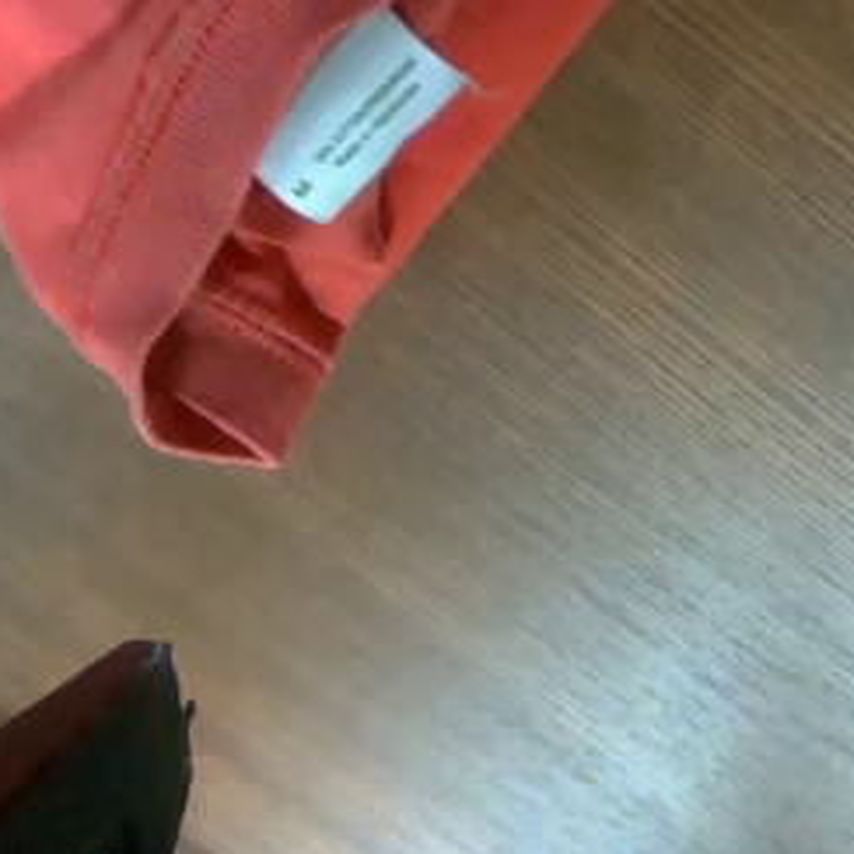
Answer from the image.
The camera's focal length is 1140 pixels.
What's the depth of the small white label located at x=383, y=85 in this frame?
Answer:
about 16.5 centimetres
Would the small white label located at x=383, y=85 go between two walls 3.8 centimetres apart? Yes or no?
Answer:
yes
